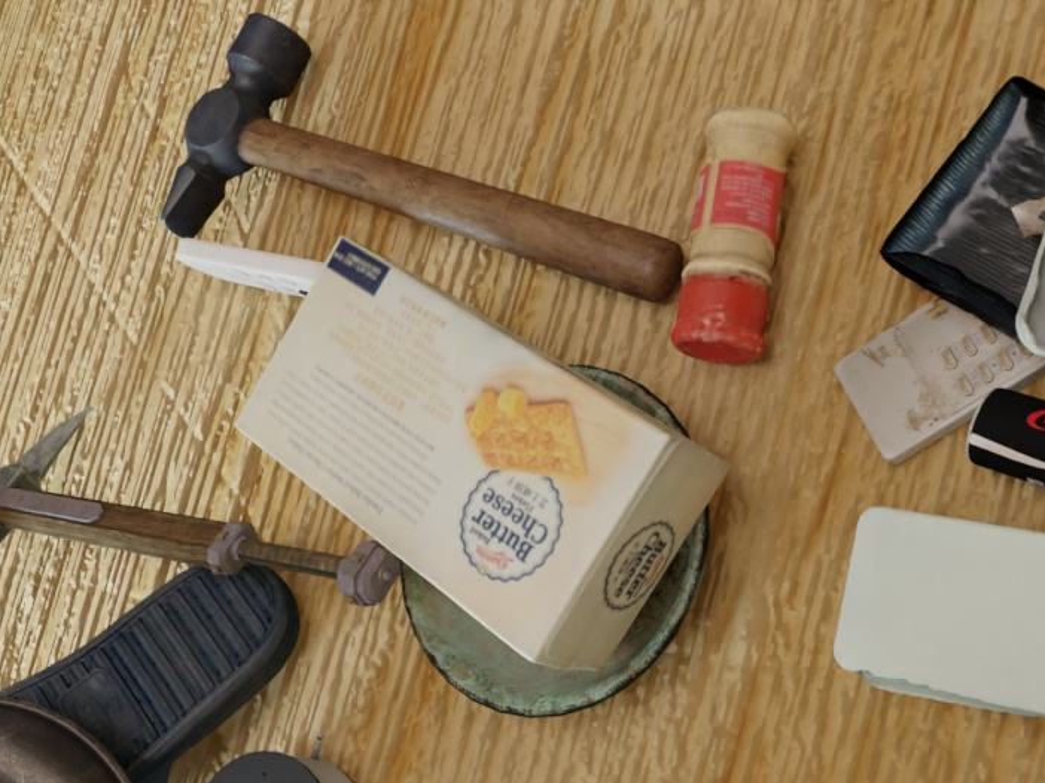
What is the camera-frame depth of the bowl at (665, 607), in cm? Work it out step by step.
Edges: (681, 422), (458, 692)
Real span parallel to the image plane ≈ 15.8 cm
Span in pixels = √((681 - 458)² + (692 - 422)²) = 350 px
Focal length ≈ 1370 px
Depth = focal length × real span / span in pixels = 1370 × 15.8 / 350 = 61.8 cm
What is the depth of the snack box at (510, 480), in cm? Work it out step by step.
Edges: (273, 353), (657, 583)
Real span parallel to the image plane ≈ 19.4 cm
Span in pixels = √((657 - 273)² + (583 - 353)²) = 448 px
Depth = focal length × real span / span in pixels = 1370 × 19.4 / 448 = 59.3 cm
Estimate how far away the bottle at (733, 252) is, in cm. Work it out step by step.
Edges: (751, 108), (715, 362)
Real span parallel to the image plane ≈ 11.3 cm
Span in pixels = √((751 - 715)² + (362 - 108)²) = 257 px
Depth = focal length × real span / span in pixels = 1370 × 11.3 / 257 = 60.2 cm
